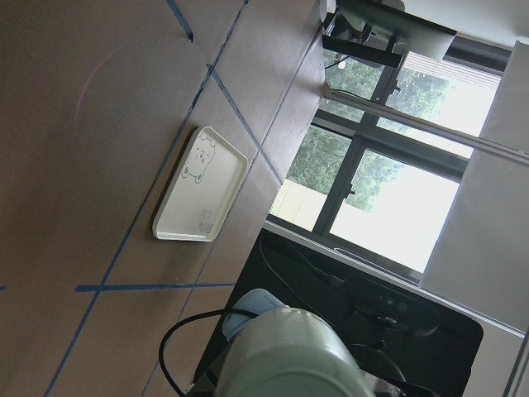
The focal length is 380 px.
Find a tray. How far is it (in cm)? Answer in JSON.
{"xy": [199, 198], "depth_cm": 79.9}
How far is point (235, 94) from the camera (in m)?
0.762
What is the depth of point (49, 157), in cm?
40.9
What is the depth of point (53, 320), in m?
0.521
